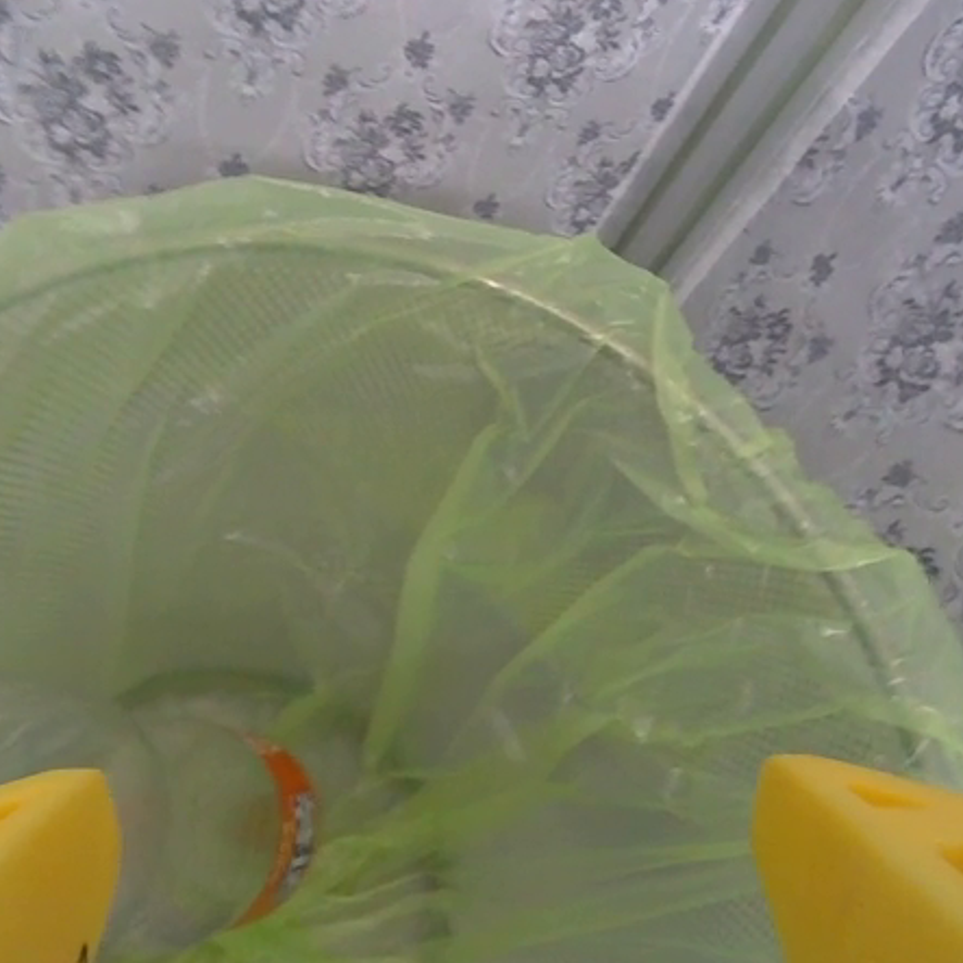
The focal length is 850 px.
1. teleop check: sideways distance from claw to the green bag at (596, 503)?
The left-right offset of the green bag at (596, 503) with respect to the end effector is 5.4 cm to the right.
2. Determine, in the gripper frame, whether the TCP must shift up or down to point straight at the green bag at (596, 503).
For pointing at the green bag at (596, 503), the required vertical shift in the gripper's frame is down.
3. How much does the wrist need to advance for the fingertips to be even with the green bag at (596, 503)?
The forward distance from the fingertips along the gripper's pointing direction to the green bag at (596, 503) is 17.2 cm.
